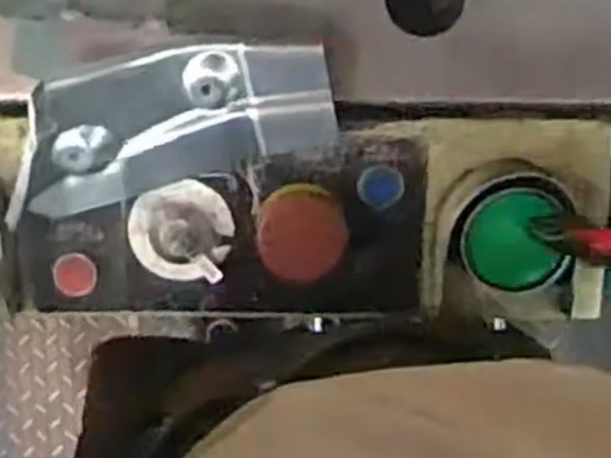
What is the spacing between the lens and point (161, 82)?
575 millimetres

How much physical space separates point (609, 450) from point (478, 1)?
35.9cm

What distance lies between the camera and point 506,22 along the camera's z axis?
60.1 centimetres

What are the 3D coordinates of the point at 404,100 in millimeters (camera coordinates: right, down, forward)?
(63, -82, 615)

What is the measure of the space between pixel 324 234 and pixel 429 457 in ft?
0.967

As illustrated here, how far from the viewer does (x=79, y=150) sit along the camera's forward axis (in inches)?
22.78

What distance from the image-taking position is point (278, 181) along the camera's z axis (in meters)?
0.625

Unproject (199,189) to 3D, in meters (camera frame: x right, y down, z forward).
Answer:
(-0.069, -0.026, 0.622)

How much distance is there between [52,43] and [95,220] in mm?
121

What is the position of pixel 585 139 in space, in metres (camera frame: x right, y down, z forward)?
(0.176, -0.057, 0.613)

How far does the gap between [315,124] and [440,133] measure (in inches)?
3.30

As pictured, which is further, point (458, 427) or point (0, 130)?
point (0, 130)

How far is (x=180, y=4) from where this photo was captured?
1.914ft

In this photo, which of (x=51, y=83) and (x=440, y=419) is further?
(x=51, y=83)

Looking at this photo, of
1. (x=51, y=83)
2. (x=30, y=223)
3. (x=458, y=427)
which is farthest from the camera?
(x=30, y=223)

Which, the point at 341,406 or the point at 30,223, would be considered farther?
the point at 30,223

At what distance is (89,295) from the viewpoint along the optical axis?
2.063 ft

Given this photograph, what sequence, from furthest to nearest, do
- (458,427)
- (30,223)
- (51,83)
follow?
(30,223)
(51,83)
(458,427)

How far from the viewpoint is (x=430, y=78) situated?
611mm

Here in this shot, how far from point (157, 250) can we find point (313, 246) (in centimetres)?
10.2

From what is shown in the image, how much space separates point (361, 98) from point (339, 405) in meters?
0.310

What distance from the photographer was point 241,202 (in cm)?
62.0

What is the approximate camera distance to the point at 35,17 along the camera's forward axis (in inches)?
22.18
